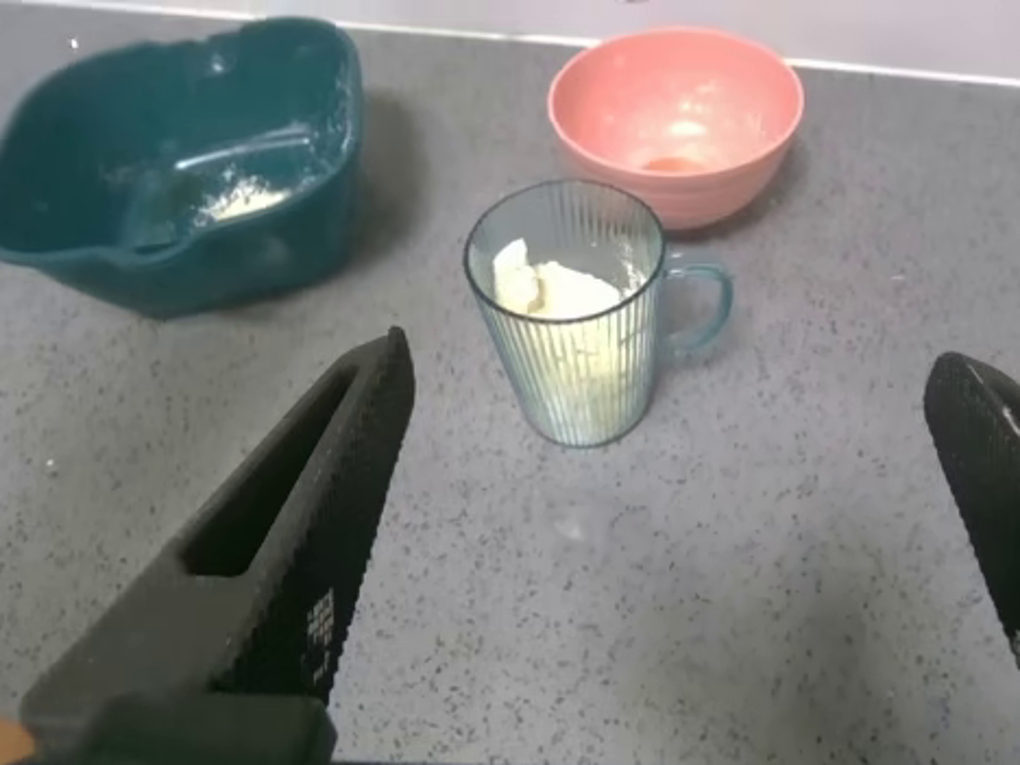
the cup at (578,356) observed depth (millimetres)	293
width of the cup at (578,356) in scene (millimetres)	106
